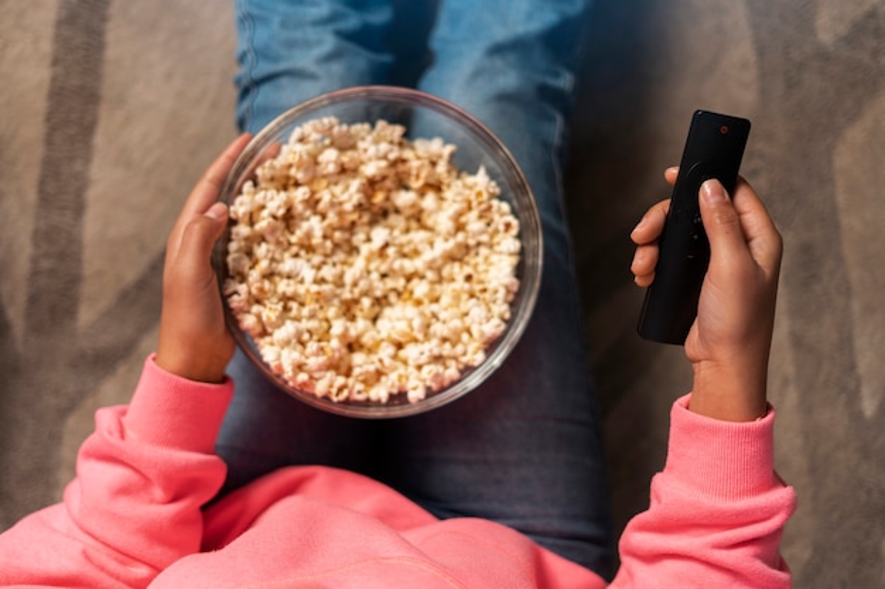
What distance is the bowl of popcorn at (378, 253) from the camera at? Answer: Roughly 86.9 cm
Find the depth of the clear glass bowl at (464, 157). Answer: Roughly 88.6 cm
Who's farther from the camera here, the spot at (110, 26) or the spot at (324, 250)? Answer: The spot at (110, 26)
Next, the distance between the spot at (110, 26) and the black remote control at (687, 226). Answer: Roughly 57.2 cm
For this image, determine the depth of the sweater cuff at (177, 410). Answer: Roughly 81.5 cm
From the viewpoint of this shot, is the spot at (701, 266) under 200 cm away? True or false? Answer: True
